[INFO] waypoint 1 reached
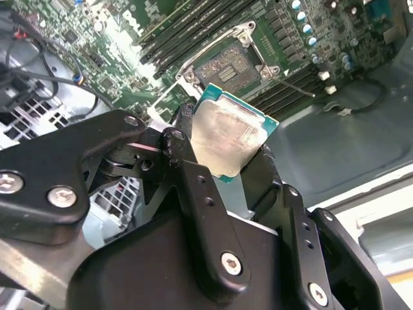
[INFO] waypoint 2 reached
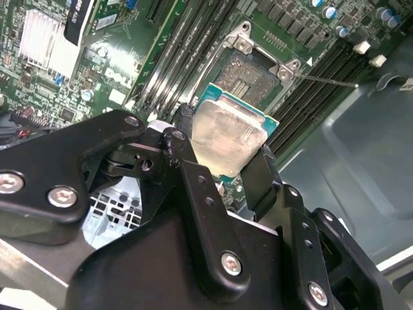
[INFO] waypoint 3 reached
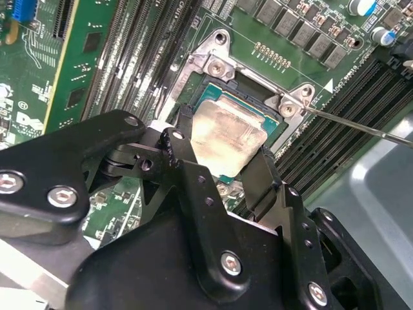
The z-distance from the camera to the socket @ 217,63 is 12.7 centimeters.
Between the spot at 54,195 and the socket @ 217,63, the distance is 9.6 centimeters.
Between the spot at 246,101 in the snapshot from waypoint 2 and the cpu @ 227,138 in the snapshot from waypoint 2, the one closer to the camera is the cpu @ 227,138 in the snapshot from waypoint 2.
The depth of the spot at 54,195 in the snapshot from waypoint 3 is 5.9 centimeters.
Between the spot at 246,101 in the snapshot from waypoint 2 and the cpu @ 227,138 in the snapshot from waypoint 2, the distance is 11.3 centimeters.
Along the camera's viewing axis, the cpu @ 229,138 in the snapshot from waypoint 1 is 14.2 centimeters out.
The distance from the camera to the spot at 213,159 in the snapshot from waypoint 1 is 15.1 centimeters.
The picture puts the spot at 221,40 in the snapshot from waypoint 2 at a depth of 21.5 centimeters.
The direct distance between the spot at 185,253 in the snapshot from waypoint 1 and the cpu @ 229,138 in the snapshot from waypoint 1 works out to 8.5 centimeters.
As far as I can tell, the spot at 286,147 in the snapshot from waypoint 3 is 16.2 centimeters from the camera.
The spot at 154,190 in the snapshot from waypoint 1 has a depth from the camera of 10.7 centimeters.
